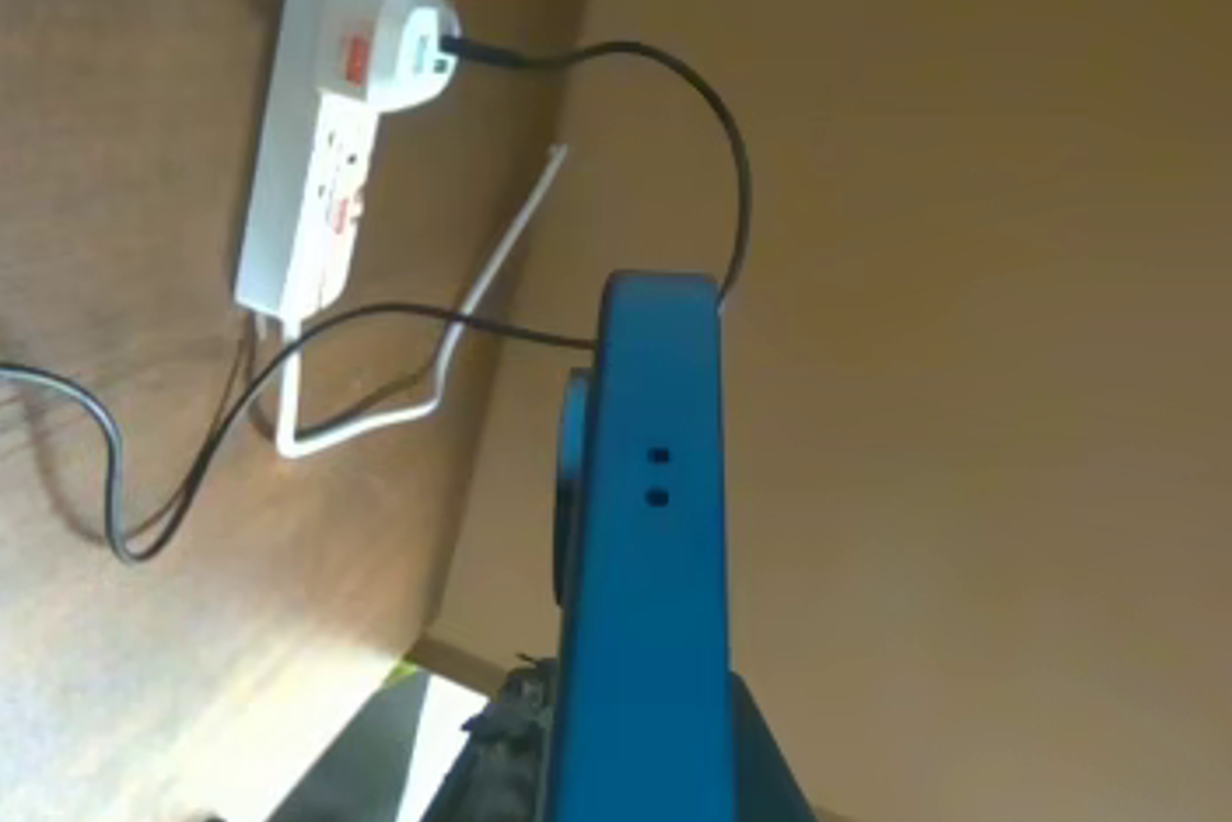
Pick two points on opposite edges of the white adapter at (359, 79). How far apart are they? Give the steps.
True size ~ 6.5 cm
Edge pixels: (275, 64), (437, 94)
Size in pixels = sqrt((437 - 275)**2 + (94 - 64)**2) = 165 px
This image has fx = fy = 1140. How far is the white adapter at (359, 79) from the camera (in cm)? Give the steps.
Depth = focal length * true size / size in pixels = 1140 * 6.5 / 165 = 44.9 cm
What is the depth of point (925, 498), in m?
0.819
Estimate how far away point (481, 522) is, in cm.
94.6
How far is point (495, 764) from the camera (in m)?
0.074
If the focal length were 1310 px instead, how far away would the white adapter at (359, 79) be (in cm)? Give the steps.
Depth = focal length * true size / size in pixels = 1310 * 6.5 / 165 = 51.6 cm
